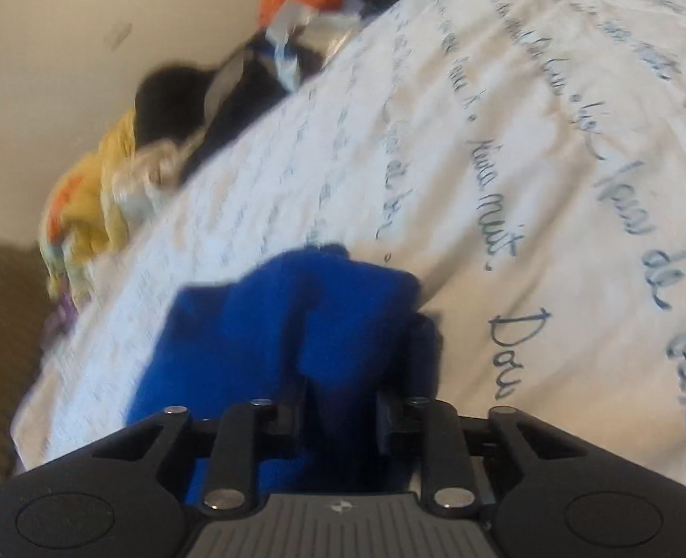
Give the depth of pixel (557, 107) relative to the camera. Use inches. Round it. 7 in
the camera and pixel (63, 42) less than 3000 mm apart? yep
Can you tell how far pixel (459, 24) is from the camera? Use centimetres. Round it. 32 cm
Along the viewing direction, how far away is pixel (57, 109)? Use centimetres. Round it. 160 cm
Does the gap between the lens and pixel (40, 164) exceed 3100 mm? nope
